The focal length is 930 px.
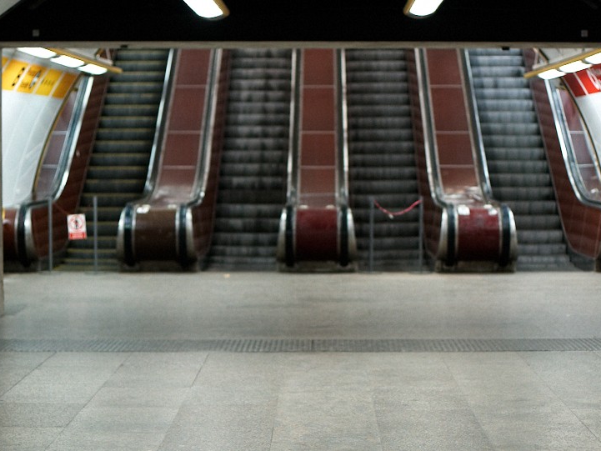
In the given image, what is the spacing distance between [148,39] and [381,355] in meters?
3.58

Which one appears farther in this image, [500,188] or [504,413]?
[500,188]

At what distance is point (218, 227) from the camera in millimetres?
14451

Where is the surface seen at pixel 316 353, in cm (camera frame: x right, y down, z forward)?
(12, 100, 724)

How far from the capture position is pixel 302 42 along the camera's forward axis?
27.6 feet

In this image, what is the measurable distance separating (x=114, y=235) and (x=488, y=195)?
5.74 meters

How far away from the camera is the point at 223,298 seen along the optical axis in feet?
33.5

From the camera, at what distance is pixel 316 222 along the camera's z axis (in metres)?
12.7

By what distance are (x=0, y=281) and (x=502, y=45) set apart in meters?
5.24

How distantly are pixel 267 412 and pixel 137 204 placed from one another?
7.87 meters

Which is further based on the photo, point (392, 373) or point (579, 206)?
point (579, 206)

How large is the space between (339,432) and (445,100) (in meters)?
11.2

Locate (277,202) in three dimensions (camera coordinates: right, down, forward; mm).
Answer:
(-374, -374, 14841)

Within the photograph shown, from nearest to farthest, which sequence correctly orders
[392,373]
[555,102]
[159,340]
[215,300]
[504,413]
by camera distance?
[504,413] < [392,373] < [159,340] < [215,300] < [555,102]

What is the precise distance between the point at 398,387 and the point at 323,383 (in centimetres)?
51

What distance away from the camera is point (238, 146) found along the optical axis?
15.9m

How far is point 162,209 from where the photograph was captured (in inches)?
504

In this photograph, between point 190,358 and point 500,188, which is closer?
point 190,358

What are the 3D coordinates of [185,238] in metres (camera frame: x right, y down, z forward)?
(-1.57, 0.17, 12.67)

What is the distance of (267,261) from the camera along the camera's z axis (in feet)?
45.3

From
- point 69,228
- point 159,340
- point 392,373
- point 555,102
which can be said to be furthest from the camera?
point 555,102

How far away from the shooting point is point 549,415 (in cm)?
541

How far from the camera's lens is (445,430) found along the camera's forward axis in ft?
16.8
